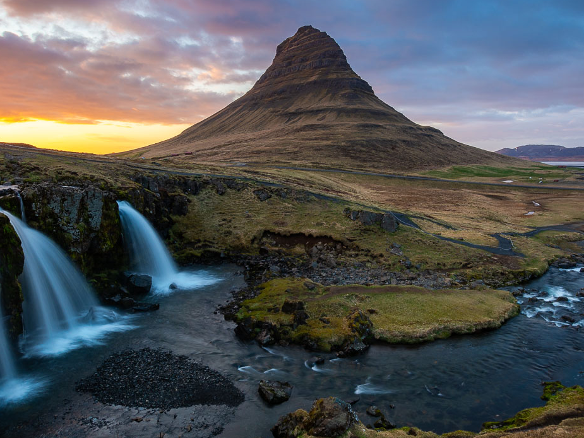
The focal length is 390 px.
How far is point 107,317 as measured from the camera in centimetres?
3392

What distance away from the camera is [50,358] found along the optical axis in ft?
87.8

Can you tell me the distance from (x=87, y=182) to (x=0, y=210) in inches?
728

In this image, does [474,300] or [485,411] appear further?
[474,300]

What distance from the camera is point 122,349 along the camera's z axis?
92.6 ft

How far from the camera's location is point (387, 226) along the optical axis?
5744cm

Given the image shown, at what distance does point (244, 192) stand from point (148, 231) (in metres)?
22.9

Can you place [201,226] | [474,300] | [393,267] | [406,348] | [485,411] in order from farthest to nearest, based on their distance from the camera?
[201,226]
[393,267]
[474,300]
[406,348]
[485,411]

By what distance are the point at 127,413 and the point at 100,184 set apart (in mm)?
35753

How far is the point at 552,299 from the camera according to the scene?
3960 centimetres

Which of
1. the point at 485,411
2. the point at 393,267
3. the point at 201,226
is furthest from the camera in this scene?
the point at 201,226

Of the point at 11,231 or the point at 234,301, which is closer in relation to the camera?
the point at 11,231

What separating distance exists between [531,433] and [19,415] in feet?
84.5

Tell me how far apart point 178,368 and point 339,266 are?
26.4 m

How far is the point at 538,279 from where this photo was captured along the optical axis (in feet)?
152

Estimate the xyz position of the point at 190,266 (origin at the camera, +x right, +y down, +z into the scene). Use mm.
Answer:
(-12929, 6160, 49520)

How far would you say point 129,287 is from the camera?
39568mm

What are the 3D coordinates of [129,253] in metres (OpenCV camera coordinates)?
(-18.81, 4.05, 44.83)

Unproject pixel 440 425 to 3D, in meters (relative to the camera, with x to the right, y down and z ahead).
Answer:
(7.97, 11.11, 20.88)

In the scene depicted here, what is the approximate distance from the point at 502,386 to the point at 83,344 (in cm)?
2931

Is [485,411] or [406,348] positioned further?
[406,348]

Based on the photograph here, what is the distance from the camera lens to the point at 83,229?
38320 millimetres

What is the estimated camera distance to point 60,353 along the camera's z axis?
90.1 ft
